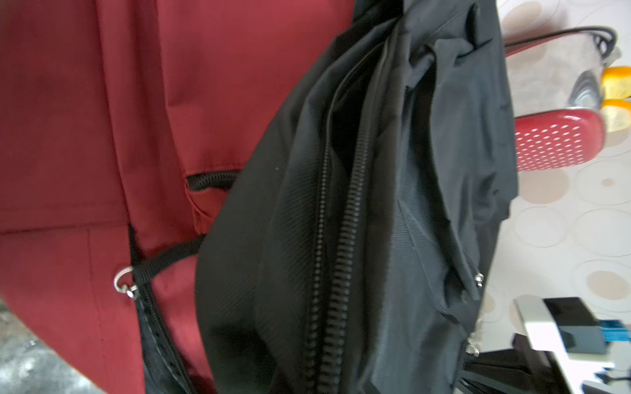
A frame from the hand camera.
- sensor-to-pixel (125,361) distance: 11.7cm
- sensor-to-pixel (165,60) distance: 12.0cm
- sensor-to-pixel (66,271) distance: 10.6cm
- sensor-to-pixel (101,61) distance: 11.1cm
